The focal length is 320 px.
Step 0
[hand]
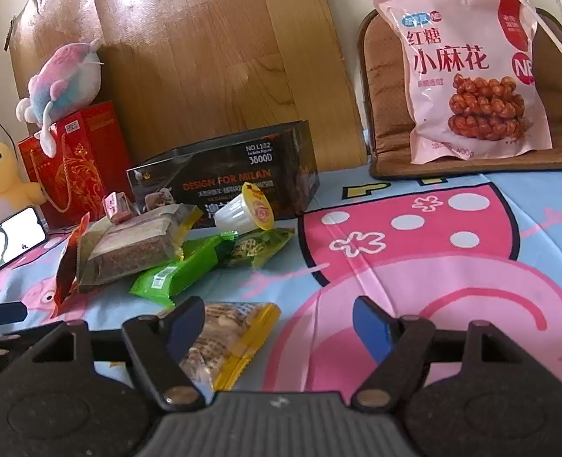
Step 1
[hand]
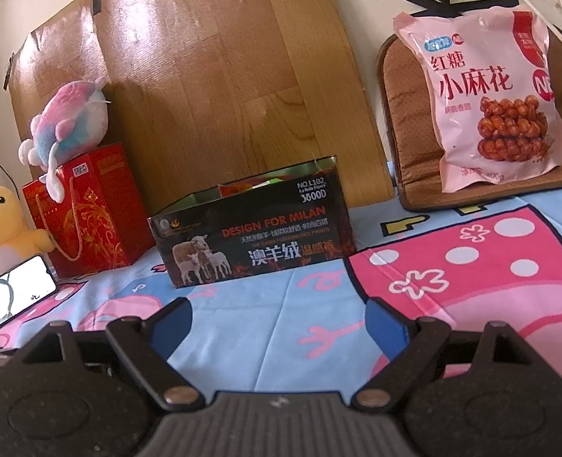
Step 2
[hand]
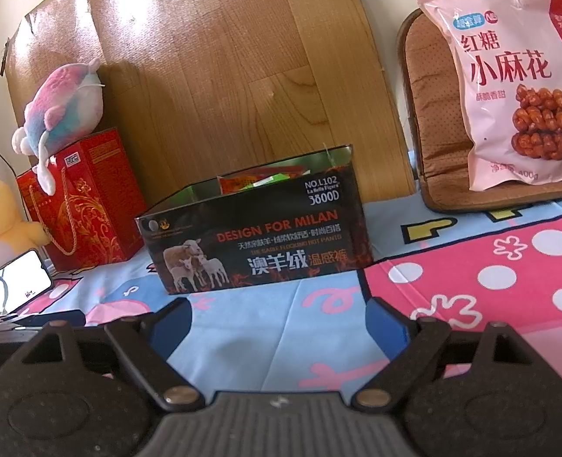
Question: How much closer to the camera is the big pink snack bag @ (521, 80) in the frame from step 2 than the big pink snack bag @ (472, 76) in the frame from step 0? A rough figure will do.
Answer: 7 cm.

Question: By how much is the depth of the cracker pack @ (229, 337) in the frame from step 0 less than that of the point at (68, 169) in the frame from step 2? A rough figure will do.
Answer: 25 cm.

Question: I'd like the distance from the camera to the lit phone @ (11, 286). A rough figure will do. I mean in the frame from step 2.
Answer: 39 cm.

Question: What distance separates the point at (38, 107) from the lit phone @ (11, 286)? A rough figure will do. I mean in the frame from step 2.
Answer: 29 cm.

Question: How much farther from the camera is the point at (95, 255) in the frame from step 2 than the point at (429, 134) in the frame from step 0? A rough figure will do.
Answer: 10 cm.

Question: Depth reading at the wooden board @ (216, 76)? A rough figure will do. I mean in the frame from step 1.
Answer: 46 cm.

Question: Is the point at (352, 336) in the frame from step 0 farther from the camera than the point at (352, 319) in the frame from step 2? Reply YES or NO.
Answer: NO.

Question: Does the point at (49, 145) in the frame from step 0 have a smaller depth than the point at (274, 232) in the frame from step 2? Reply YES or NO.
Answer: NO.

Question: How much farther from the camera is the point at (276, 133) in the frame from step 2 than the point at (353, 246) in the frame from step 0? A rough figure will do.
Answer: 20 cm.

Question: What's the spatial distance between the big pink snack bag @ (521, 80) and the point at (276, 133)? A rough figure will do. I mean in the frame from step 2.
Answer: 33 cm.

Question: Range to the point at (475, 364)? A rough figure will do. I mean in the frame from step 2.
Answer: 6 cm.

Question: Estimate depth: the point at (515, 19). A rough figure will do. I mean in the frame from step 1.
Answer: 28 cm.

